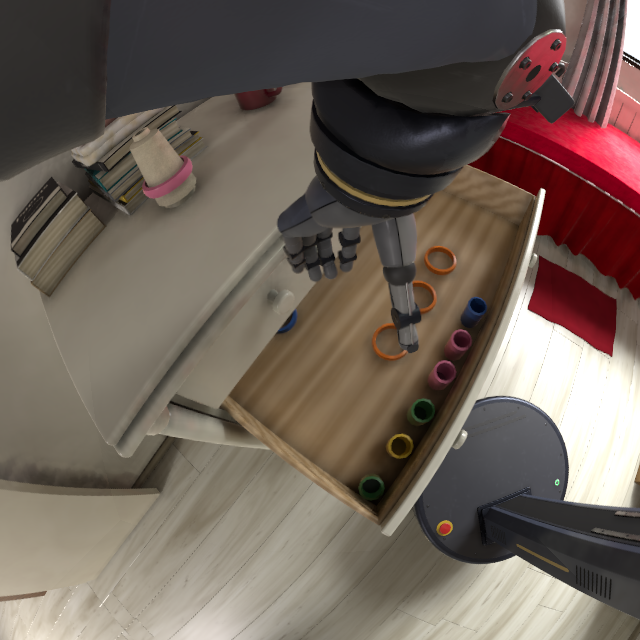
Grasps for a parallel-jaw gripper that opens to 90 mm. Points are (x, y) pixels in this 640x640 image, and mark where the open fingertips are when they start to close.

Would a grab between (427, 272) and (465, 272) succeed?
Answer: No

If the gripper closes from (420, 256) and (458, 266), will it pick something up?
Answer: Yes

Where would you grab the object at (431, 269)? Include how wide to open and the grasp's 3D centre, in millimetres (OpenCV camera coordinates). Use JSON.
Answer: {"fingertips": [[420, 256], [458, 268]], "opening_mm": 90, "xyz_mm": [266, -128, 613]}

